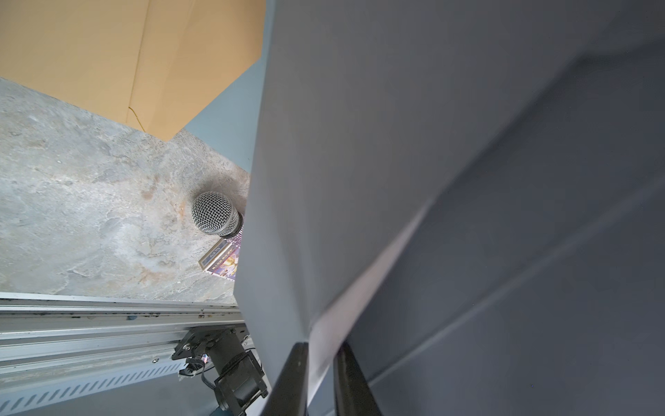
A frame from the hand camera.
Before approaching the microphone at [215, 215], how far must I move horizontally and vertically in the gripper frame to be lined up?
12.5 centimeters left, 3.2 centimeters down
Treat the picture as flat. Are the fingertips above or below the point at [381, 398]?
above
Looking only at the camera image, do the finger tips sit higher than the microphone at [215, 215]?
no
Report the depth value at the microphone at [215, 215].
27.2 centimeters
